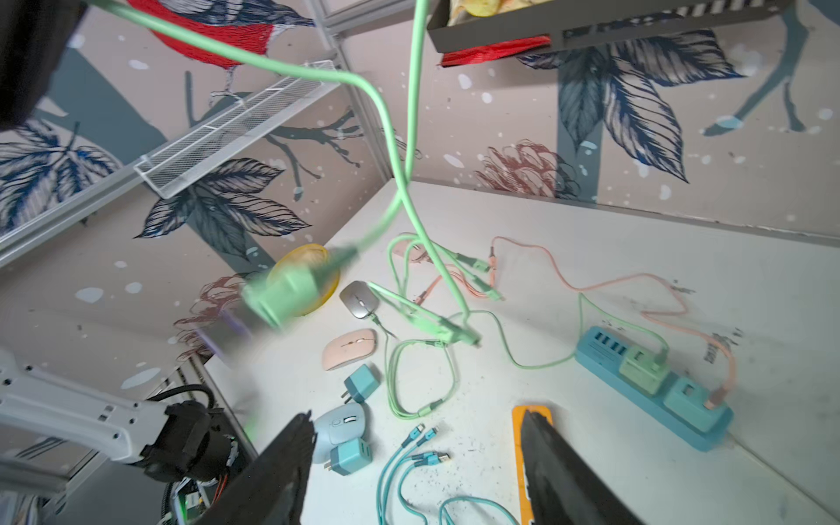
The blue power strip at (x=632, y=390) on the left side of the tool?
nope
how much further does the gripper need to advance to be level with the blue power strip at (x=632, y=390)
About 20.0 centimetres, forward only.
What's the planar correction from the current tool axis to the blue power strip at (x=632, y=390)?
Move 26.5 centimetres right and 21.3 centimetres down.
